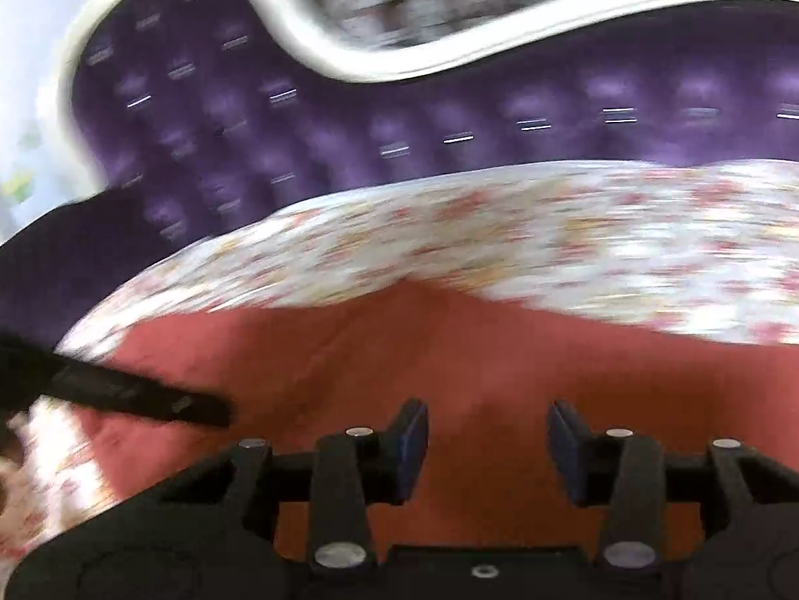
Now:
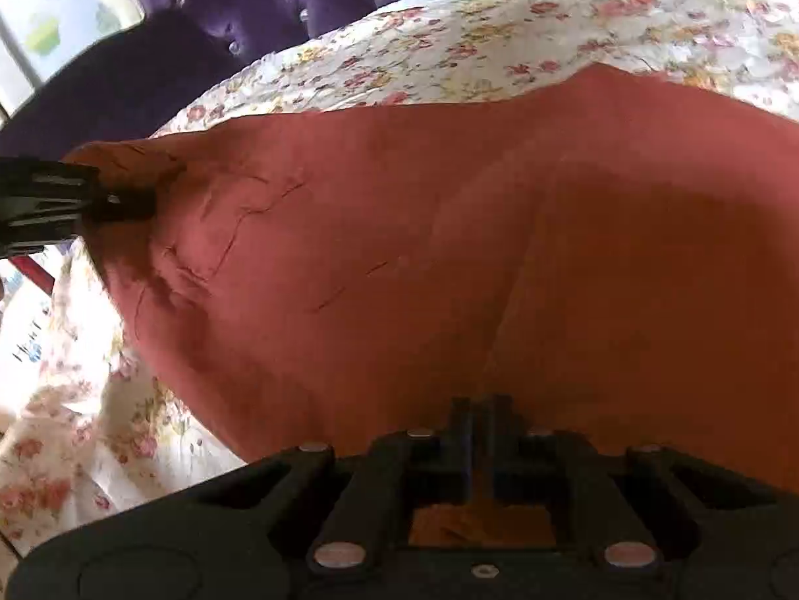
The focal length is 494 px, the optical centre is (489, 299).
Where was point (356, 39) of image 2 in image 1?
[265, 235]
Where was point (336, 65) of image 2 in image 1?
[248, 258]
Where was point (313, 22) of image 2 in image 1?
[237, 213]
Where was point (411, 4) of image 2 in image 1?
[311, 206]
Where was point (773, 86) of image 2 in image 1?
[546, 270]
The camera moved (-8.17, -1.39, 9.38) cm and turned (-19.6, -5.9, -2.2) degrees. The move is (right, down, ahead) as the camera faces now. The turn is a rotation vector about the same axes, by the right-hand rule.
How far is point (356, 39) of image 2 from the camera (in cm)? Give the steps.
Match in image 1: (265, 235)
Lens distortion: too large to triangulate
Estimated depth ≈ 45.4 cm
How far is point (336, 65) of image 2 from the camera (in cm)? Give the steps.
Match in image 1: (248, 258)
Lens distortion: too large to triangulate
Estimated depth ≈ 42.3 cm
